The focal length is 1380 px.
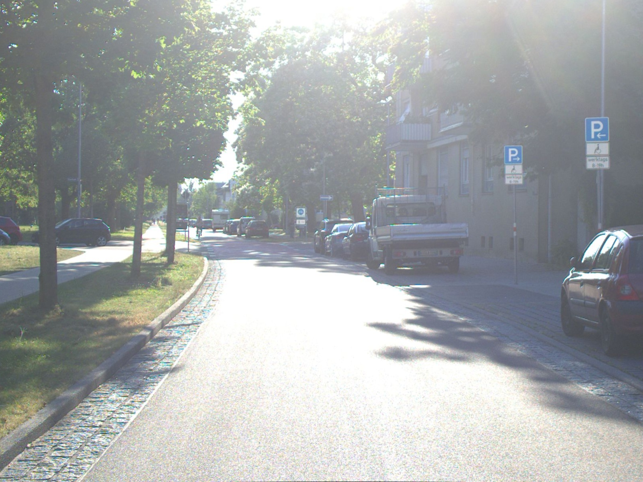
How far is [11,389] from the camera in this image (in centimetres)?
1262

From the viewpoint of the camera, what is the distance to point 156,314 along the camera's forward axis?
2135cm

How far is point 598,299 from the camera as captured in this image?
52.8ft

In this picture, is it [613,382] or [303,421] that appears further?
[613,382]

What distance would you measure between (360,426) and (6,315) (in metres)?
11.1

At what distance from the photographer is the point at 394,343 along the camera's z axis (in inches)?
676

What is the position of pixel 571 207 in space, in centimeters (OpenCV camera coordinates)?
(786, -103, 4323)

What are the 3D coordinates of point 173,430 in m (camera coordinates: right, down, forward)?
(-1.16, 1.47, 10.81)

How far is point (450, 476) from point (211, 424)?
2.76 metres

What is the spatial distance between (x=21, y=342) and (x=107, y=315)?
4256 millimetres

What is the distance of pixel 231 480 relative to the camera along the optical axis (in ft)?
28.9

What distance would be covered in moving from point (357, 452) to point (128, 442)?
1826 millimetres

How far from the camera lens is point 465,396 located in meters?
12.6

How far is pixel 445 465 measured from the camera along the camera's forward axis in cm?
916

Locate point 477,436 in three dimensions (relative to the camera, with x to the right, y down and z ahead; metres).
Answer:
(1.17, 1.46, 10.33)

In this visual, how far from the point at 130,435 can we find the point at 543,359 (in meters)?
6.54

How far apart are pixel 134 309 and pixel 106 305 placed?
122 cm

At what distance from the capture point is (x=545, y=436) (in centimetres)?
1042

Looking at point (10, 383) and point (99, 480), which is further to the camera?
point (10, 383)

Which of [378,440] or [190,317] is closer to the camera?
[378,440]

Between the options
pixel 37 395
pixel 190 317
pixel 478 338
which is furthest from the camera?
pixel 190 317

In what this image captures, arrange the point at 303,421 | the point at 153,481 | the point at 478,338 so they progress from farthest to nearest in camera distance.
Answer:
the point at 478,338, the point at 303,421, the point at 153,481

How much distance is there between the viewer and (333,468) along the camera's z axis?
29.9ft
